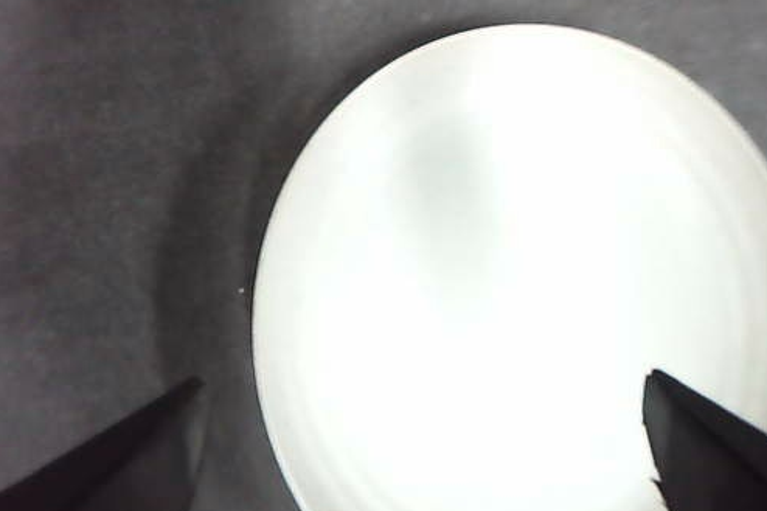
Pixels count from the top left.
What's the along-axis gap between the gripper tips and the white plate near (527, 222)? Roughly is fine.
roughly 14 centimeters

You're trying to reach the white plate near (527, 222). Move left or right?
right

